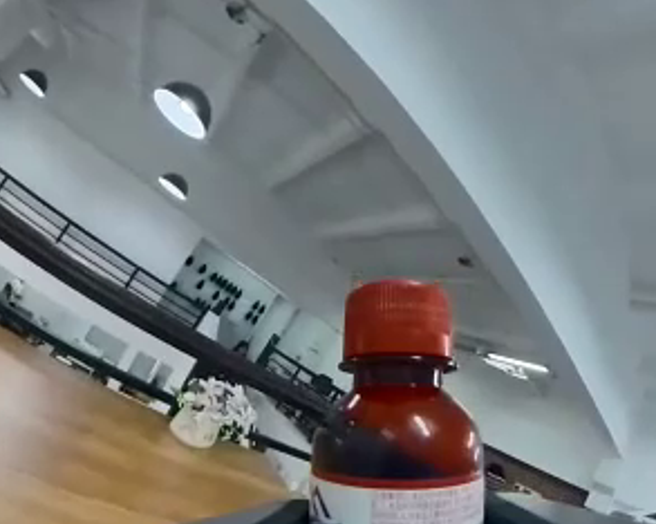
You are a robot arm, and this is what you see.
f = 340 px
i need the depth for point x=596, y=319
roughly 2.5 metres
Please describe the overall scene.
A reddish-brown bottle with a red ridged cap and a white label stands close to the camera, inside a bright room with white walls and a high white ceiling. The view is tilted, with a wooden surface and white flowers to the left of the bottle. Dome-shaped lamps hang overhead, and a dark railing runs along an upper level.
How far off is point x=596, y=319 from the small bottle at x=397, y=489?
roughly 3.5 metres
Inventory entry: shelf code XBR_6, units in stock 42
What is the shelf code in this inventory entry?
The shelf code is XBR_6.
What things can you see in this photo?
I can see a bottle with a red cap, a wooden table, white flowers in a pot, hanging lamps, a ceiling light and a dark railing.
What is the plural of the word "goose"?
Geese
